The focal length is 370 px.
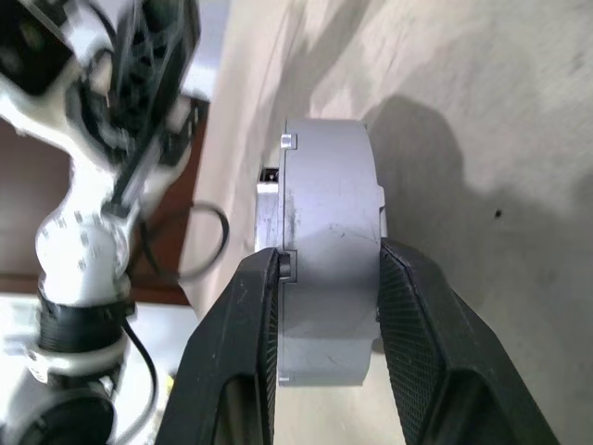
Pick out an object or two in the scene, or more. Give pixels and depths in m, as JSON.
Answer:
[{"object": "lid", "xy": [329, 233], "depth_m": 0.092}, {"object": "beige desk", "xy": [500, 111], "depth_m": 0.104}]

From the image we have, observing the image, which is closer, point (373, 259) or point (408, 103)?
point (373, 259)

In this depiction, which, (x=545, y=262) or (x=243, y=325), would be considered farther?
(x=545, y=262)

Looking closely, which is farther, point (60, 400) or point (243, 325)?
point (60, 400)

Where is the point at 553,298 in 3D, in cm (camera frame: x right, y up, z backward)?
(6.1, -1.8, -8.5)

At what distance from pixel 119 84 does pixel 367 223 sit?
12.8 centimetres

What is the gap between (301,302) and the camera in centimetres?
9.0

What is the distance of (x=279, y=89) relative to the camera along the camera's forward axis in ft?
0.951

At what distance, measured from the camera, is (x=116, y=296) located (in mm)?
248

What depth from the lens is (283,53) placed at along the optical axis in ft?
0.950

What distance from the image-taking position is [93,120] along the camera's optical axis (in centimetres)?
17.4

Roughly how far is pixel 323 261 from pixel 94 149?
5.85 inches

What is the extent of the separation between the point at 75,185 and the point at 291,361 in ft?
0.628

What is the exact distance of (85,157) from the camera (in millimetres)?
193

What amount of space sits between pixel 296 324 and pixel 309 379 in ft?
0.077

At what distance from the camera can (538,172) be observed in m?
0.092

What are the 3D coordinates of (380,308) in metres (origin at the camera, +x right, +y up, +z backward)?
(0.022, -0.022, -0.092)

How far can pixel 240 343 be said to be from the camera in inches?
2.48
